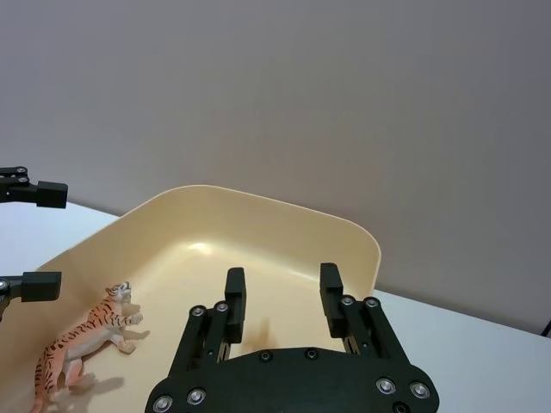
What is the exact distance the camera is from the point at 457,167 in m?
0.284

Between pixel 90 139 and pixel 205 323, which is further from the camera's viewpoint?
pixel 90 139

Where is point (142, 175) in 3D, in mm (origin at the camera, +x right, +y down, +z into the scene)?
(-170, -40, 437)

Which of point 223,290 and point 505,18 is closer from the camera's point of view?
point 505,18

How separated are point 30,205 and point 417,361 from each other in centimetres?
55.5

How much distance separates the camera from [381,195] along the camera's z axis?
32.4 centimetres

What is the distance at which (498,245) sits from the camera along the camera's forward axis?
0.305m

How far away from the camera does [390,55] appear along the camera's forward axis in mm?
259

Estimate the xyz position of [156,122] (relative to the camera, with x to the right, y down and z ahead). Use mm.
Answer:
(-134, -95, 382)

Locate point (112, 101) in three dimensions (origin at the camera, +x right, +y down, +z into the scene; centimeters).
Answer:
(-18.8, -12.2, 39.0)

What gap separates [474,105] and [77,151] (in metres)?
0.466

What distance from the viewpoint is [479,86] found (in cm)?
24.8

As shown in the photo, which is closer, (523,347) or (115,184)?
(523,347)

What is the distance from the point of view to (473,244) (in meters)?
0.314

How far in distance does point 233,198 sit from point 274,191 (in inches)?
1.88

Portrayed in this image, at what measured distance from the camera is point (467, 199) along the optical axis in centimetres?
29.4

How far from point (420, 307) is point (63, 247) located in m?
0.429

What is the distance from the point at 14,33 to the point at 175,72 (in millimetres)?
218

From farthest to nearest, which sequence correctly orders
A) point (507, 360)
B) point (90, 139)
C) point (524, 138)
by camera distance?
point (90, 139) > point (507, 360) > point (524, 138)

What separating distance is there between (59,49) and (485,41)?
0.419 meters

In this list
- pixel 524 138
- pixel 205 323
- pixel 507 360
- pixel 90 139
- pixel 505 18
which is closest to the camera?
pixel 205 323

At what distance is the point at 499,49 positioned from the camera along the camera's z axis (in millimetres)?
232

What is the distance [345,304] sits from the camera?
0.150m
